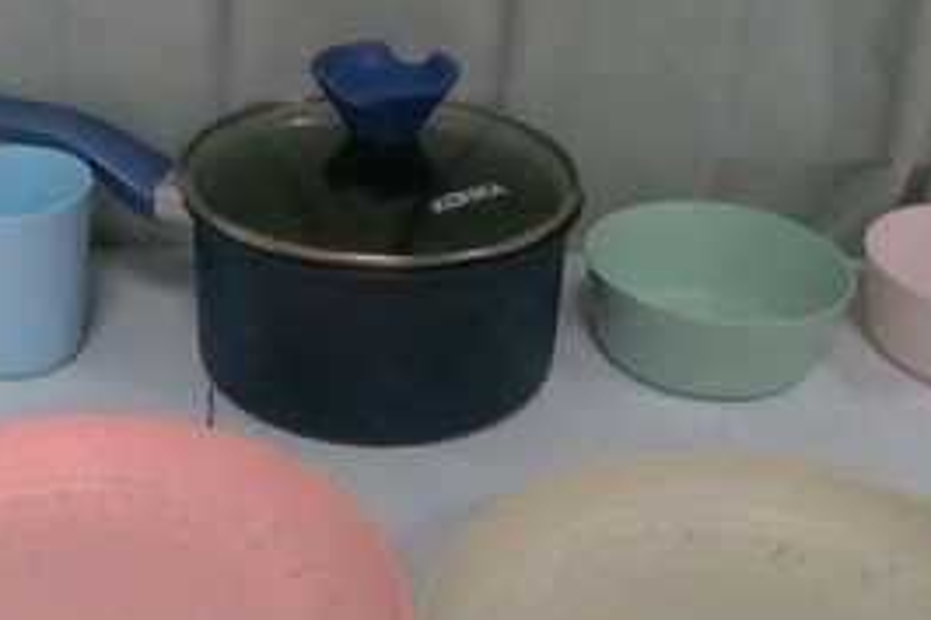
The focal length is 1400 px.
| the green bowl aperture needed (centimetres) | 11.1 |
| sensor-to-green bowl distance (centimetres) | 66.2 |
